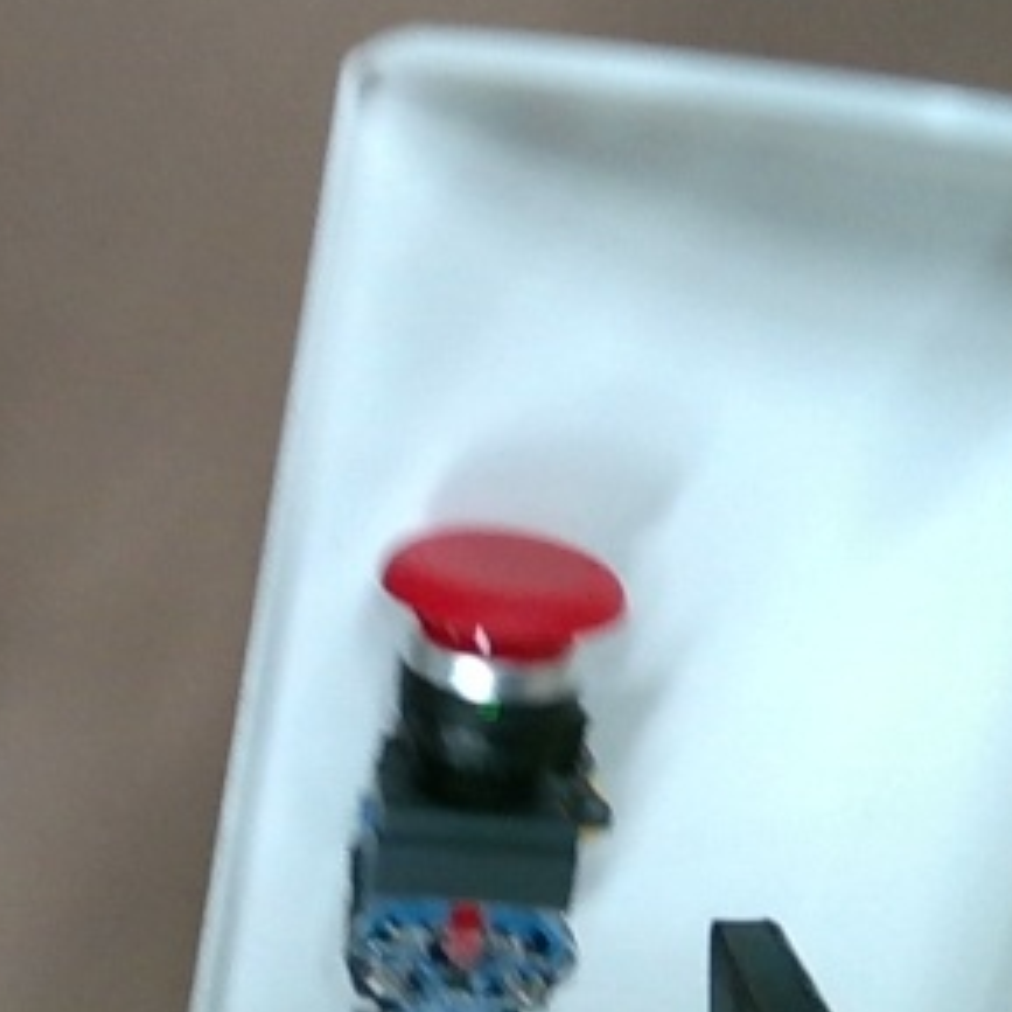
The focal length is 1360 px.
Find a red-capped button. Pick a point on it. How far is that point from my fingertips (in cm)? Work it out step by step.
Where the fingertips would meet: pixel (311, 950), depth: about 16.4 cm
Red-capped button: pixel (506, 593), depth: about 20.2 cm
Ahead = object depth - fingertip depth = 20.2 - 16.4 = 3.8 cm
Right of the fingertips: about 2.6 cm
Down from the fingertips: about -4.0 cm
Straight-line distance = sqrt(ahead^2 + right^2 + down^2) = sqrt(3.8^2 + 2.6^2 + (-4.0)^2) = 6.1 cm
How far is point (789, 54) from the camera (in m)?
0.35
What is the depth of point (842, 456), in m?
0.22
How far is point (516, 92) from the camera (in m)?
0.21
